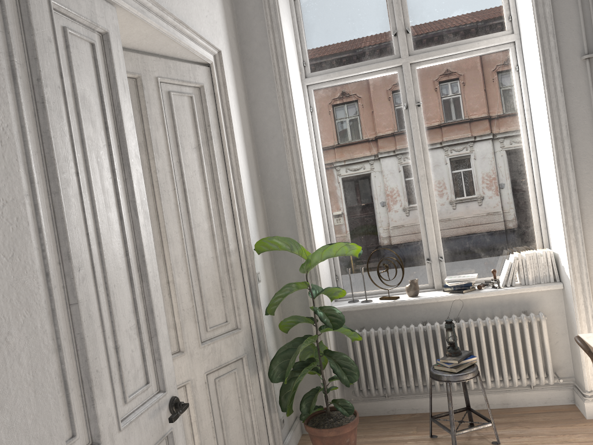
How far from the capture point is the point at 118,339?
6.60 feet

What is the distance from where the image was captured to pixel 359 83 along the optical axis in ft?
14.4

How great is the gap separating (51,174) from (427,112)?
3257 millimetres

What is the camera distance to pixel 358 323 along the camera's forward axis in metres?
4.27

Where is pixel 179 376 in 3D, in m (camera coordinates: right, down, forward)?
(-0.66, 0.85, 2.92)

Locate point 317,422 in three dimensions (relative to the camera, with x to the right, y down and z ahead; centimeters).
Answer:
(14, 138, 362)

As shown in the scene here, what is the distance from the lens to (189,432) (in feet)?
9.69

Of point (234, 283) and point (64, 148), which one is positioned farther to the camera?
point (234, 283)

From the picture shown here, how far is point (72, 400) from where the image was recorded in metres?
1.71

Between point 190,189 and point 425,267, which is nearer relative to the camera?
point 190,189

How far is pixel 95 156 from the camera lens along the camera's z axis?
80.9 inches

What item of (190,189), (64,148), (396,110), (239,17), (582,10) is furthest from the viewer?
(396,110)

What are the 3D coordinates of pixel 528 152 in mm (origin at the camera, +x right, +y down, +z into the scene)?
(1852, -593, 4101)

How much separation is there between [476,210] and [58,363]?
346cm

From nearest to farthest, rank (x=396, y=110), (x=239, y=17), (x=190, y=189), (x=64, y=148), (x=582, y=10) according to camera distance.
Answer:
(x=64, y=148) < (x=190, y=189) < (x=582, y=10) < (x=239, y=17) < (x=396, y=110)

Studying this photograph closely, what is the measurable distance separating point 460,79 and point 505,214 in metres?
1.16

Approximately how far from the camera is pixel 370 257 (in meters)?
4.45

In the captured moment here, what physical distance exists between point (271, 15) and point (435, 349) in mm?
2947

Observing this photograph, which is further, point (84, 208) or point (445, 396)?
point (445, 396)

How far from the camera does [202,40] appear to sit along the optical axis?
10.5 feet

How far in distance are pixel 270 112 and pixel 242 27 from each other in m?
0.71

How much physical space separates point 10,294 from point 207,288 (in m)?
1.73

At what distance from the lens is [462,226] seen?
4.27 meters
